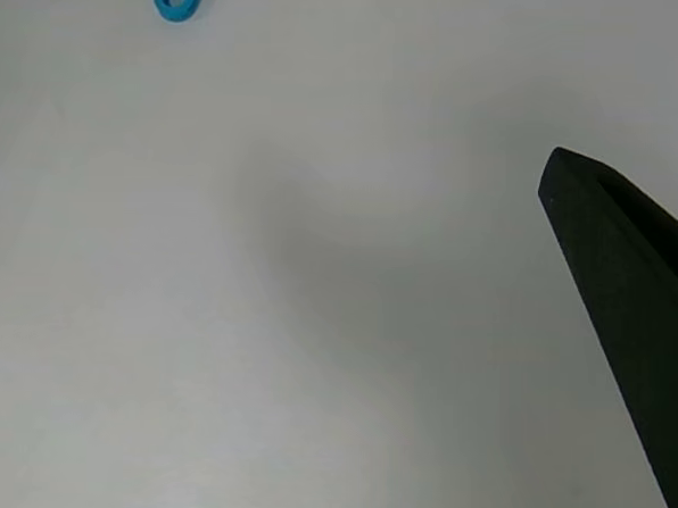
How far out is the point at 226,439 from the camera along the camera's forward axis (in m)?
0.277

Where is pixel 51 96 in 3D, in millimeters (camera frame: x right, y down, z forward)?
(-121, -67, 295)

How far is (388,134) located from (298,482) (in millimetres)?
135

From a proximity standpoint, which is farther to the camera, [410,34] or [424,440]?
[410,34]

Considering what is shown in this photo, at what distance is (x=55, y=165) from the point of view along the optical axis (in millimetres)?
291

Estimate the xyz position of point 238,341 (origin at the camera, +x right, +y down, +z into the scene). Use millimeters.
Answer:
(-39, 33, 282)

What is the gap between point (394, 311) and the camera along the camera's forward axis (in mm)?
285

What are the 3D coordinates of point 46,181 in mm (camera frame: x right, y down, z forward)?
(-121, -30, 290)

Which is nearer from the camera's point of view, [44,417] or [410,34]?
[44,417]

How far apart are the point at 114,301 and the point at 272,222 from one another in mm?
70

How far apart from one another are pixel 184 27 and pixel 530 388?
0.194m

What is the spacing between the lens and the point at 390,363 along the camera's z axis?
0.282m

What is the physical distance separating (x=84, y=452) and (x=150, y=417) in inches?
1.14

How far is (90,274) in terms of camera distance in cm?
28.5

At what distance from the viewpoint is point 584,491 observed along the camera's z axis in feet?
0.910

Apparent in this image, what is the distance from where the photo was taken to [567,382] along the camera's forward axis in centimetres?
28.3

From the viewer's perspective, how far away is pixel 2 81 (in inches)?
11.64

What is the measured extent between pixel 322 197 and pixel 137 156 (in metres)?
0.077

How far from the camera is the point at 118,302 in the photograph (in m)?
0.283

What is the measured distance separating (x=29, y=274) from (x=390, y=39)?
174 mm
